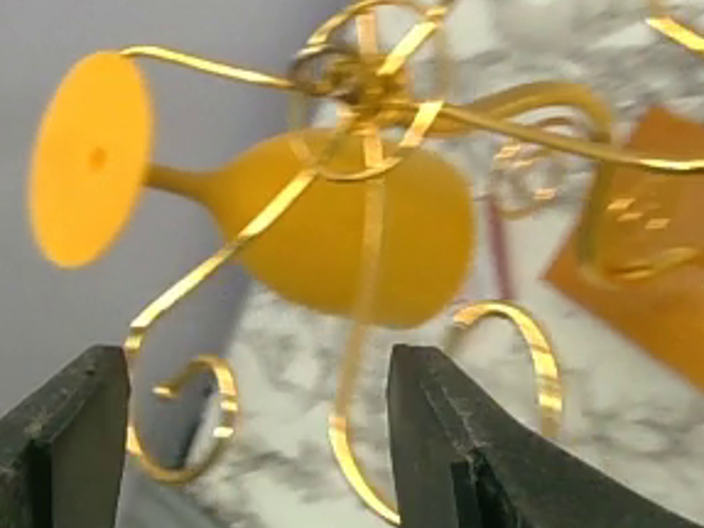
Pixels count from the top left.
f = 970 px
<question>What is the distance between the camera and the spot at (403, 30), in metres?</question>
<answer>About 0.729 metres from the camera.</answer>
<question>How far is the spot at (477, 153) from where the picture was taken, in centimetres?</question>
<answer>It's roughly 65.2 centimetres from the lens.</answer>
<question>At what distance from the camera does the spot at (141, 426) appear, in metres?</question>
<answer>Its depth is about 0.787 metres.</answer>
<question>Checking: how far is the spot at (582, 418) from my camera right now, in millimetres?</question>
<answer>About 561 millimetres from the camera.</answer>
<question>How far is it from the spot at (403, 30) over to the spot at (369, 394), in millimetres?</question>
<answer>Roughly 273 millimetres in a straight line.</answer>
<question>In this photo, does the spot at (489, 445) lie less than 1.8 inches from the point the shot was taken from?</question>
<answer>no</answer>
